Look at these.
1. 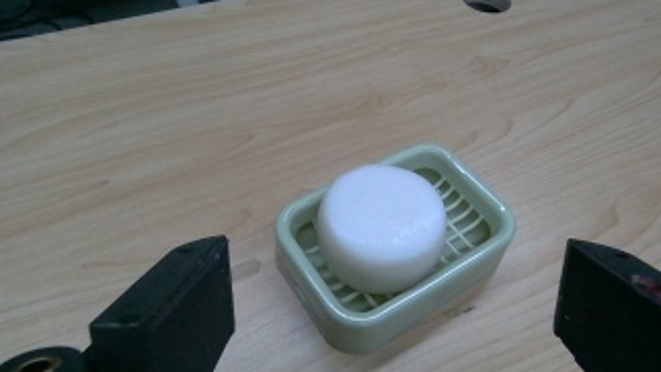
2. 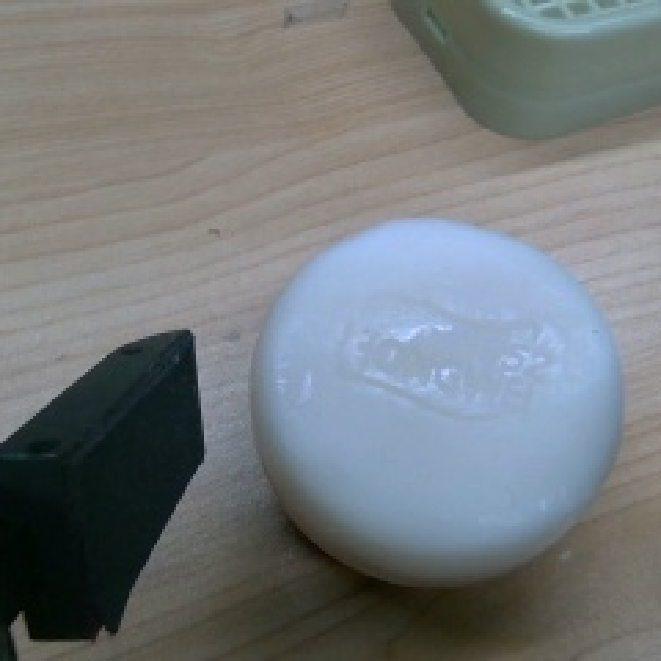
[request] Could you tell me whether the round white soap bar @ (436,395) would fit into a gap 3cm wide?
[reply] no
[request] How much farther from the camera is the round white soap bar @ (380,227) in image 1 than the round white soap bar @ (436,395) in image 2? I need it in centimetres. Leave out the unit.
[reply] 12.1
